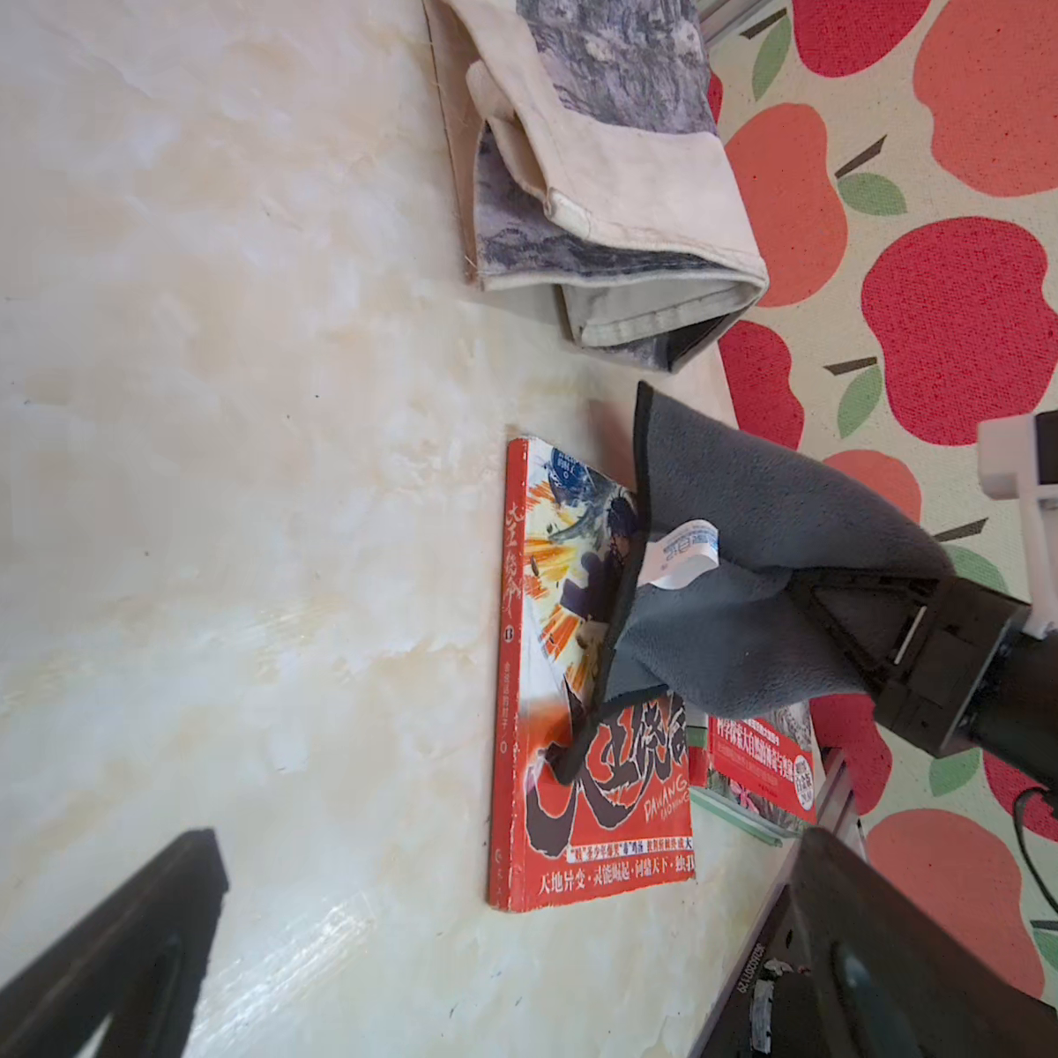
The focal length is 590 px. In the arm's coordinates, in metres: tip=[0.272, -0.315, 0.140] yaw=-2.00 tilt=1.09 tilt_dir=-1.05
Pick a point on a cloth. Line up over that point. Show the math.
Cloth: at (754, 569)
Where the gripper would land: (194, 802)
Error right in the image ≈ 0.250 m
Error up in the image ≈ 0.098 m
Image right, in the arm's axes = (cos(yaw), sin(yaw)) = (cos(-2.00), sin(-2.00)) = (-0.416, -0.909)
Image up, in the arm's axes = (-sin(yaw), cos(yaw)) = (0.909, -0.416)
Move = error right × image right + error up × image up = 0.250 × (-0.416, -0.909) + 0.098 × (0.909, -0.416) = (-0.015, -0.268) m
New position = tip + move = (0.272, -0.315) + (-0.015, -0.268) = (0.257, -0.583) m
Length of the move = √((-0.015)² + (-0.268)²) = 0.268 m
Lined up before moving (within 0.02 m)? 0.268 ≥ 0.02, so no
